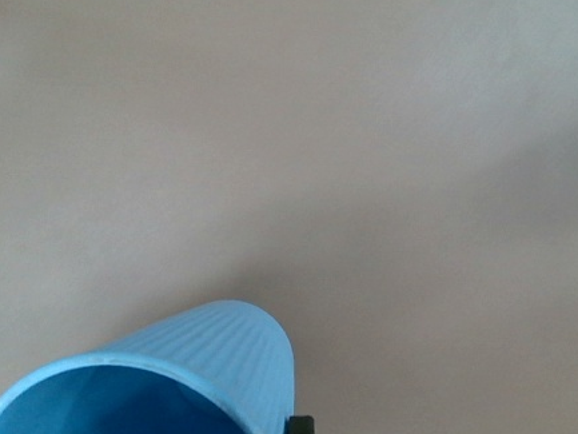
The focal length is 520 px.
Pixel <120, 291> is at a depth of 48.6 cm.
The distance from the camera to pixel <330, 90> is 42.1 cm.
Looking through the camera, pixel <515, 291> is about 41.3 cm away.
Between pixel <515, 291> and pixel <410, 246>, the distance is 9.5 cm.
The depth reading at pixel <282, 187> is 44.1 cm.
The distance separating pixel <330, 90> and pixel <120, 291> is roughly 26.4 cm.
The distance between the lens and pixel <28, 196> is 48.7 cm.
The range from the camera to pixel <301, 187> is 43.7 cm.
